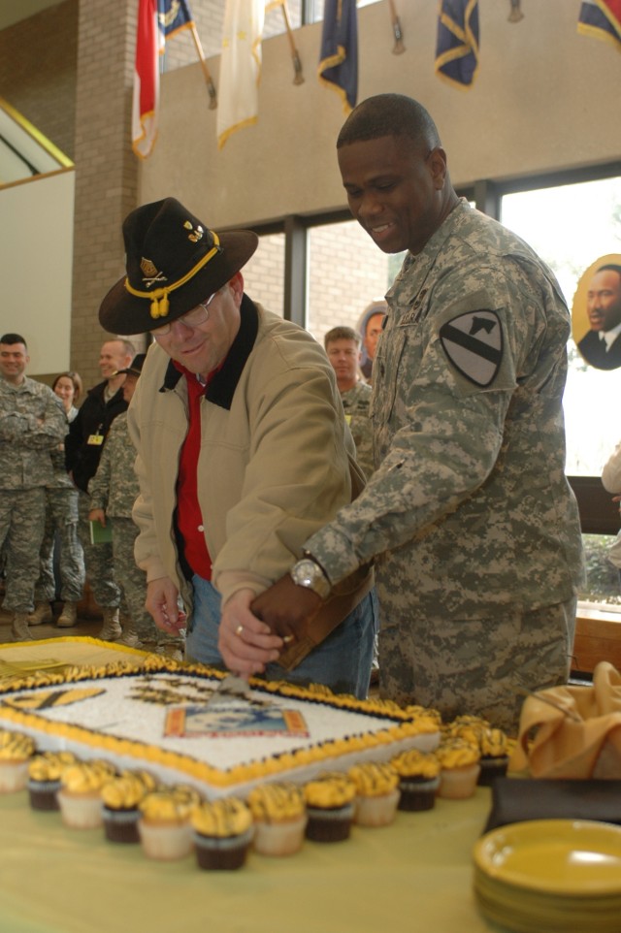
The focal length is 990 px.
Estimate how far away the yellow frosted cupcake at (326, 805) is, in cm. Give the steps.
Edge pixels: (329, 777), (329, 843)
True span ≈ 7.2 cm
Apparent span = 843 - 777 = 66 px
Depth = focal length · true span / apparent span = 990 · 7.2 / 66 = 108.0 cm
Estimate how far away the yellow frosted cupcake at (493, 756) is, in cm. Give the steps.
Edge pixels: (492, 727), (490, 785)
True span ≈ 7.6 cm
Apparent span = √((492 - 490)² + (785 - 727)²) = 58 px
Depth = focal length · true span / apparent span = 990 · 7.6 / 58 = 129.7 cm
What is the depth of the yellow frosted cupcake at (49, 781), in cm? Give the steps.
Edge pixels: (58, 752), (35, 810)
True span ≈ 7.4 cm
Apparent span = √((58 - 35)² + (810 - 752)²) = 62 px
Depth = focal length · true span / apparent span = 990 · 7.4 / 62 = 118.2 cm
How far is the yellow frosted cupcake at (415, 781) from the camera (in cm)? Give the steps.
Edge pixels: (414, 751), (414, 812)
True span ≈ 7.3 cm
Apparent span = 812 - 751 = 61 px
Depth = focal length · true span / apparent span = 990 · 7.3 / 61 = 118.5 cm
